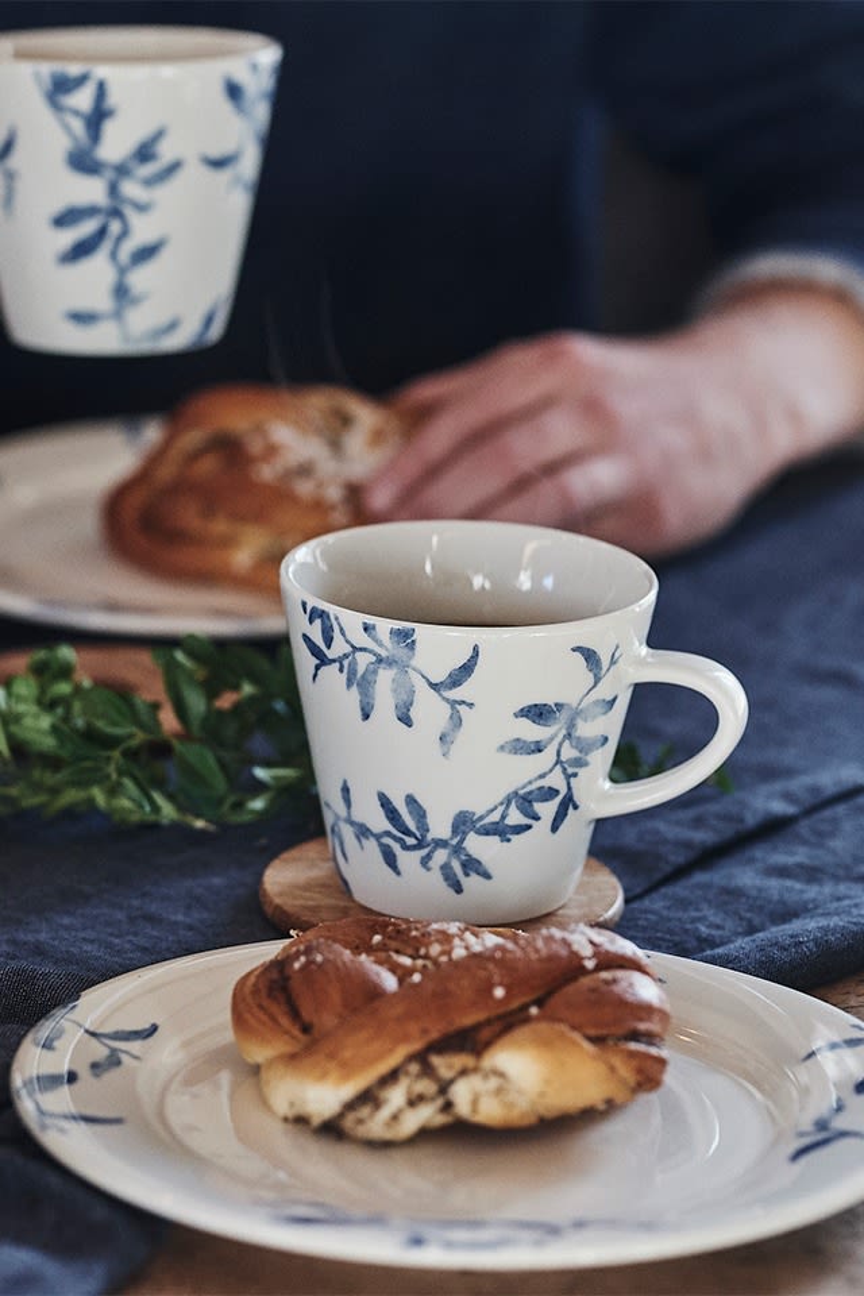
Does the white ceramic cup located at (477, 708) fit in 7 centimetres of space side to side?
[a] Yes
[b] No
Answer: [b]
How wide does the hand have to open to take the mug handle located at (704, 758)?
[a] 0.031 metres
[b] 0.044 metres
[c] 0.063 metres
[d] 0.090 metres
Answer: [a]
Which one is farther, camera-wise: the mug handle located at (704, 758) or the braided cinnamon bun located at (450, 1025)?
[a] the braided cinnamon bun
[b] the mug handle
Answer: [b]
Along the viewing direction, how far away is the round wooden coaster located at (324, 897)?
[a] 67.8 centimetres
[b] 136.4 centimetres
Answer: [a]
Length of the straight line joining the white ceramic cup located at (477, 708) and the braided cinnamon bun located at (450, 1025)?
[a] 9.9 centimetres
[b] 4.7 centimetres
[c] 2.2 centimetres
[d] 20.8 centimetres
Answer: [a]
